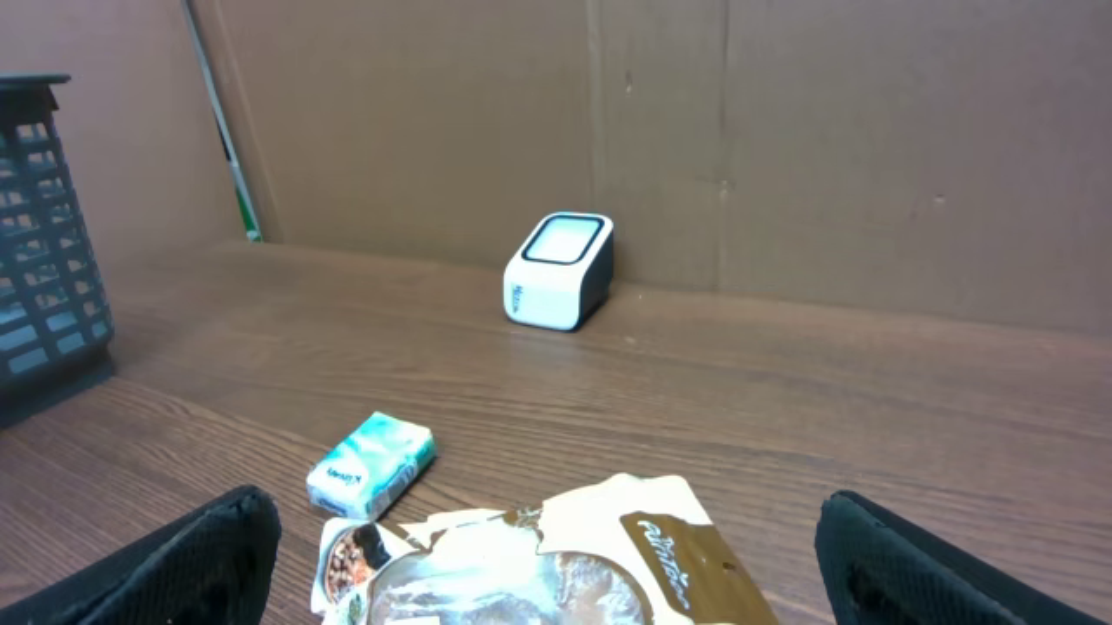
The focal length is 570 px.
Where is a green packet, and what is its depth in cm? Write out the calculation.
Location: (369, 469)
Opposite edges: (328, 509), (414, 423)
Size in pixels = √((414 - 328)² + (509 - 423)²) = 122 px
Real size ≈ 7.8 cm
Depth = focal length · real size / size in pixels = 570 · 7.8 / 122 = 36.4 cm
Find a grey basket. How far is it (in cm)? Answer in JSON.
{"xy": [56, 318], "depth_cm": 50.4}
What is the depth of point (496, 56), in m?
0.656
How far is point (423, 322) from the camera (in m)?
0.628
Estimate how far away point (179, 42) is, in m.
0.941
